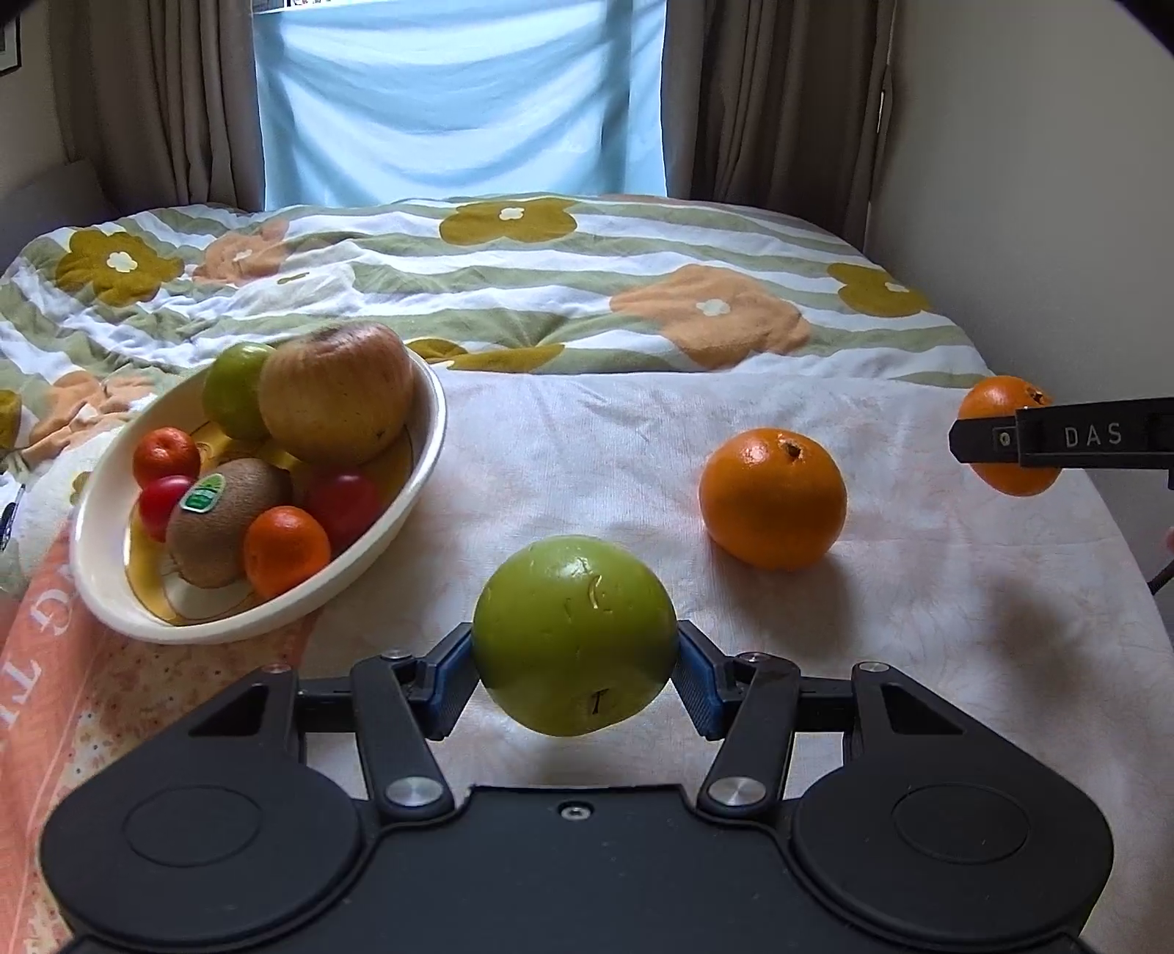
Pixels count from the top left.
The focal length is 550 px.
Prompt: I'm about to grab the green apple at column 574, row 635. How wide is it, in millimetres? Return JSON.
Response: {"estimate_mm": 47}

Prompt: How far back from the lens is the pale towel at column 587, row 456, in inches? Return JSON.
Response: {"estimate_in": 10.1}

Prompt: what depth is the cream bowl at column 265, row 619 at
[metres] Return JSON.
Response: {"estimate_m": 0.158}

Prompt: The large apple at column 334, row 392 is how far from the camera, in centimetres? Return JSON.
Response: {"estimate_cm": 20.3}

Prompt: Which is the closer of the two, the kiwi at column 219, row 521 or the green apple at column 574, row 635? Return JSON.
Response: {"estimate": "green apple"}

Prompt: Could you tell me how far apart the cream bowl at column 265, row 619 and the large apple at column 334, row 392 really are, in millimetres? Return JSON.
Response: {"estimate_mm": 96}

